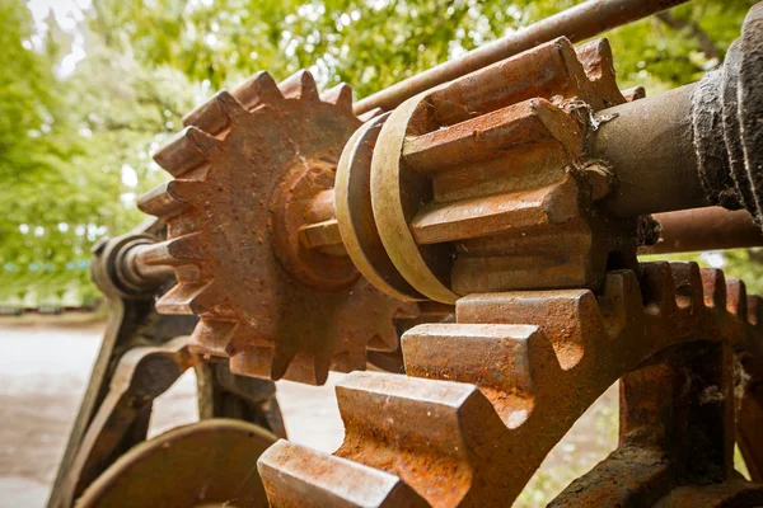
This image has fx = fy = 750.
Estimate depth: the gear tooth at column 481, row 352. From the look of it, the gear tooth at column 481, row 352 is 13.2 inches from the camera.
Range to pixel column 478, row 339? Pixel column 478, row 339 sits 13.3 inches from the camera.
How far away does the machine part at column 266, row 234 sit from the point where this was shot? The machine part at column 266, row 234 appears at a camera distance of 21.1 inches.
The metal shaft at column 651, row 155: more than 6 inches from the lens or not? yep
